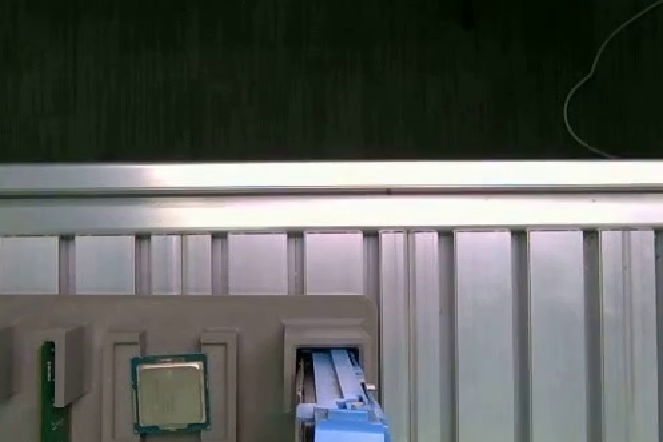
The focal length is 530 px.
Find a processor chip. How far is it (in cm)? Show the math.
Location: (170, 383)
Edges: (168, 356), (172, 430)
Span in pixels = √((172 - 168)² + (430 - 356)²) = 74 px
Real span ≈ 3.6 cm
Depth = focal length × real span / span in pixels = 530 × 3.6 / 74 = 25.8 cm
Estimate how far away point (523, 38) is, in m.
1.128
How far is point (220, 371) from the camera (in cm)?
25.9
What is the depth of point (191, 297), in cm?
26.8
